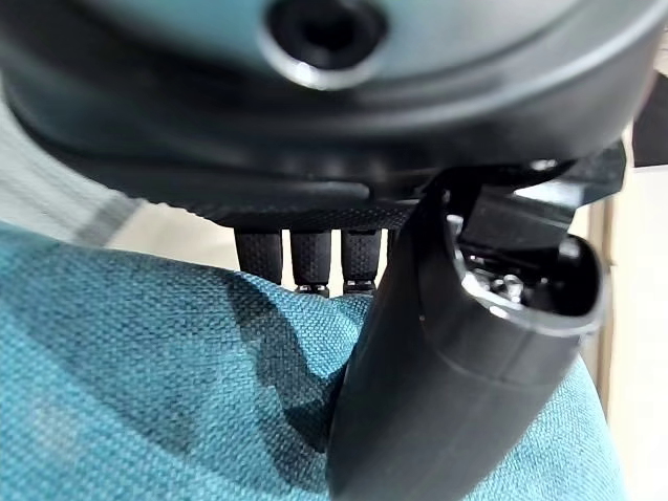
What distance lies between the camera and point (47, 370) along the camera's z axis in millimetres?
70

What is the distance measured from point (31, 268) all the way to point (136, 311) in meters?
0.03

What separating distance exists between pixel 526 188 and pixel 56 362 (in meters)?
0.10

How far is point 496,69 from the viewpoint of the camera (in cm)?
4.5

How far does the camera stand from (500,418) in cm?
5.5

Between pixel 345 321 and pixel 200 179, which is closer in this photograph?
pixel 200 179

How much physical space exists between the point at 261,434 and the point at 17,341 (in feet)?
0.19

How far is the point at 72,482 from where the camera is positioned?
62 millimetres

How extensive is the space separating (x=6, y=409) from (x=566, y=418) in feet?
0.53

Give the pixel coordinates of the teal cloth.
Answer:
(147, 388)

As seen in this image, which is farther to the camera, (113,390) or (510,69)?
(113,390)

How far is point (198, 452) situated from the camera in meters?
0.07

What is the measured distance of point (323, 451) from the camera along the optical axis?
77 mm

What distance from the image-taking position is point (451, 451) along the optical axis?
0.06 metres

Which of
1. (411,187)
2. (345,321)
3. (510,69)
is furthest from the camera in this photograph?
(345,321)

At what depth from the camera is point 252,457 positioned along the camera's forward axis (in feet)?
0.24

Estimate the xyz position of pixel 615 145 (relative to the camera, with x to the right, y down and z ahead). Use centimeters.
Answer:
(5.6, -2.1, 6.1)

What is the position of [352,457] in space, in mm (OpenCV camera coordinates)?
(4, 46, 69)
